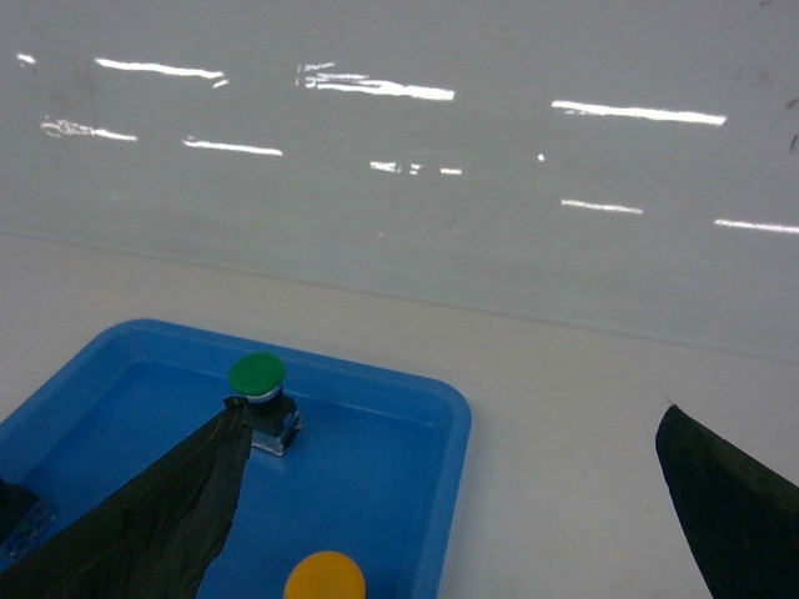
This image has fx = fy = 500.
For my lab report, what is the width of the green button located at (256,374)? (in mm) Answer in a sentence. The true width of the green button located at (256,374) is 38 mm.
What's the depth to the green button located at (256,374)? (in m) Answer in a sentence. Seen from the camera, the green button located at (256,374) lies at a depth of 0.343 m.
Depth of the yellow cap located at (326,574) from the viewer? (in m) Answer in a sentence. The camera is separated from the yellow cap located at (326,574) by 0.246 m.
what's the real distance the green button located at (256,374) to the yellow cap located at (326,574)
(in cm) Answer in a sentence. From the green button located at (256,374) to the yellow cap located at (326,574) it is 14.5 cm.
